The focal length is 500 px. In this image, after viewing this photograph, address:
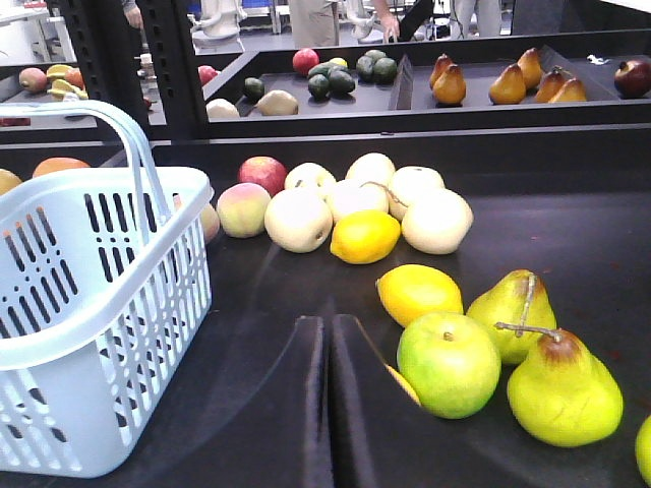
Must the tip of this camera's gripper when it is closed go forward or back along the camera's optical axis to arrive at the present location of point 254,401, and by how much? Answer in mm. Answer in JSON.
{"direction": "back", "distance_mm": 40}

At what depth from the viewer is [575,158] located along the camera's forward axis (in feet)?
2.643

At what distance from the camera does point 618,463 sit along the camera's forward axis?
1.197 ft

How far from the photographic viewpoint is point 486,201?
2.457 ft

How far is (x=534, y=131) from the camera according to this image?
31.17 inches

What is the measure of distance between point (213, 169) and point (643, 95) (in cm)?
94.4

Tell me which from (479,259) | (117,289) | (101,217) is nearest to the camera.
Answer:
(117,289)

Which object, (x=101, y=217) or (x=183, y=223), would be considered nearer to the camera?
(x=183, y=223)

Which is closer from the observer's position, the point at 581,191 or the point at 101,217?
the point at 101,217

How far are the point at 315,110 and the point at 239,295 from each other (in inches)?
29.35

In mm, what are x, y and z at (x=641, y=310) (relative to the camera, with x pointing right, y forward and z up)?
(320, 510, -83)

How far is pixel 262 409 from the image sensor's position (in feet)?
0.254

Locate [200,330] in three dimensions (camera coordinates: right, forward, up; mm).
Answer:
(-129, 535, -109)

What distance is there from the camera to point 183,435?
41.6 cm

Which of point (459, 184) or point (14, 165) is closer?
point (459, 184)

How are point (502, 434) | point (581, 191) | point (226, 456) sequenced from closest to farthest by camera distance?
point (226, 456) < point (502, 434) < point (581, 191)

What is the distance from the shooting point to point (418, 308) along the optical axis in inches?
18.58

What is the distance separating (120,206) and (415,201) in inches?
14.79

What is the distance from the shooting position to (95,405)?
0.349m

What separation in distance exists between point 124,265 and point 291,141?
1.216ft

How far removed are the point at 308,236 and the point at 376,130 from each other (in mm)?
379

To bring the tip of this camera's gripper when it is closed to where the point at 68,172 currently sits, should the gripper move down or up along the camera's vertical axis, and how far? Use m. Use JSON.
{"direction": "up", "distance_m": 0.090}

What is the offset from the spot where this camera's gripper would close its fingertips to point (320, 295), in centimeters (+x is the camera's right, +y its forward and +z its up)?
(-0.3, 45.3, -4.7)

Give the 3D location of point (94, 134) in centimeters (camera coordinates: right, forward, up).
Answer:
(-45.2, 100.1, 18.5)

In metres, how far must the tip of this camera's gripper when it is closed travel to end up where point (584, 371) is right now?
0.302

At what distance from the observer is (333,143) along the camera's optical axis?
837mm

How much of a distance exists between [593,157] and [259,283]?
1.868 feet
